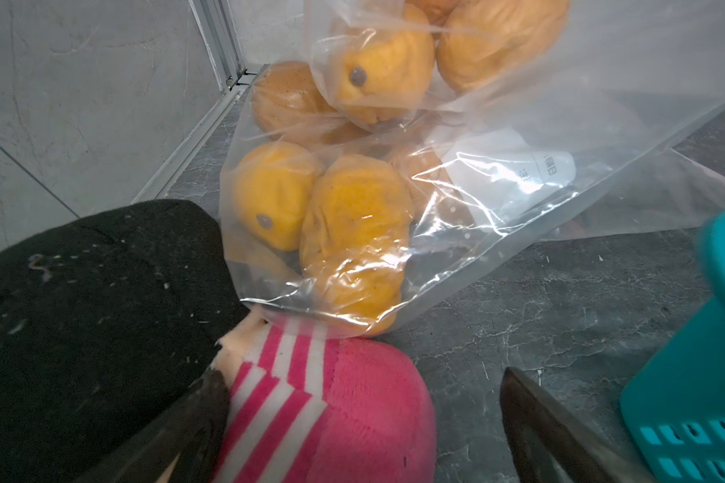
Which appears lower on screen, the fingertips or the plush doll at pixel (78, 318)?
In the shot, the fingertips appear lower than the plush doll at pixel (78, 318).
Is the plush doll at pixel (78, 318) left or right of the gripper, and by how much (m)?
Approximately 0.074 m left.
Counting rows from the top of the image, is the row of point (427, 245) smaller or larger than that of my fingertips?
The row number is smaller for point (427, 245).
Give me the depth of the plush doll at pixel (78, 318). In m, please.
Looks like 0.071 m.
